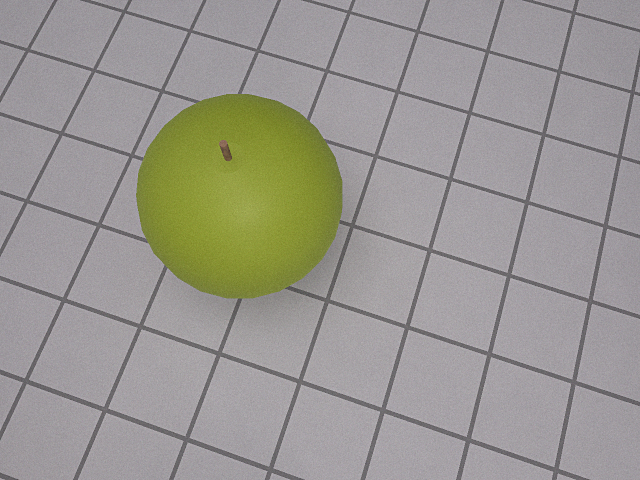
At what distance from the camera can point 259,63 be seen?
278mm

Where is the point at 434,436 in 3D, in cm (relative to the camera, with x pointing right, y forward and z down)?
(4.5, 22.9, 7.7)

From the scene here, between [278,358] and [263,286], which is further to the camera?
[278,358]

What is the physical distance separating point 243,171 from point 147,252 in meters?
0.086

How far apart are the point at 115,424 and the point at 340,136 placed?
0.155m

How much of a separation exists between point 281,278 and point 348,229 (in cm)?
6.0

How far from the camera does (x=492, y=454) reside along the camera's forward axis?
227 mm

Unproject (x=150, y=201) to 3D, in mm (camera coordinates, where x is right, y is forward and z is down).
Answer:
(-57, 194, -13)

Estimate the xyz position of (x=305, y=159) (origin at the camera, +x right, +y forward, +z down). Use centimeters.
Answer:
(-0.5, 19.4, -2.7)

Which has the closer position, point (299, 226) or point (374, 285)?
point (299, 226)

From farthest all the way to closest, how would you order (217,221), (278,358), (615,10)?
(615,10) > (278,358) > (217,221)

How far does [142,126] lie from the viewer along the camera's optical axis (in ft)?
0.880

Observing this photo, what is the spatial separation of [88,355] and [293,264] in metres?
0.101

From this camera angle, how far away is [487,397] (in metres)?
0.233

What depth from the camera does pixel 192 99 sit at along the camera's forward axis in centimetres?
27.2

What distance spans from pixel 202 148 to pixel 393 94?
118 millimetres

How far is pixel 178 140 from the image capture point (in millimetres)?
193

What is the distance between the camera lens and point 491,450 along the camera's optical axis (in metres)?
0.227

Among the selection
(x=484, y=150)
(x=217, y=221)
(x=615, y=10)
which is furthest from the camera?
(x=615, y=10)

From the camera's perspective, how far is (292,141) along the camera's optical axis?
0.637 ft

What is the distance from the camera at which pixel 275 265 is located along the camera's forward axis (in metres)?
0.196

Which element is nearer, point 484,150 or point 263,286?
point 263,286
